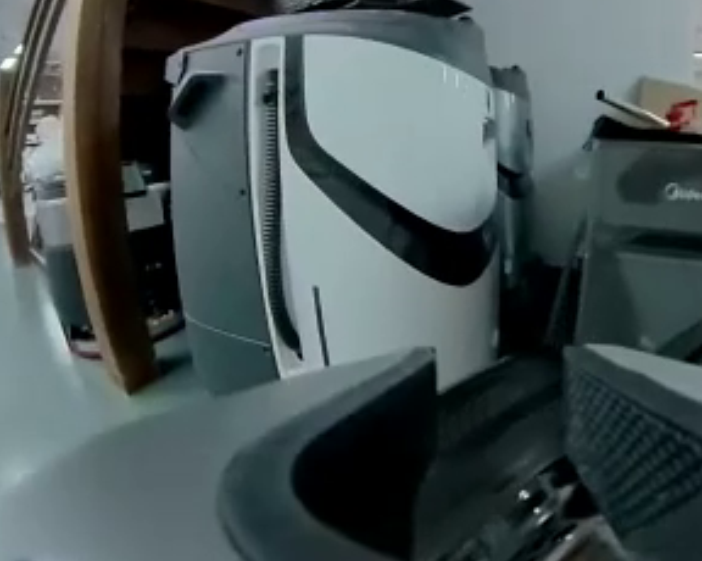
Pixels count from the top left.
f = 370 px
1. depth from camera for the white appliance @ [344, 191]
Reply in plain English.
Depth: 0.602 m.
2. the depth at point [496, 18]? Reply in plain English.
It's about 1.392 m away.
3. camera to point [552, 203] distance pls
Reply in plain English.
Close to 1.509 m.
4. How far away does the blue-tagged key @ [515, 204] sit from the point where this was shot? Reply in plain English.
This image doesn't seem to have a blue-tagged key in it.
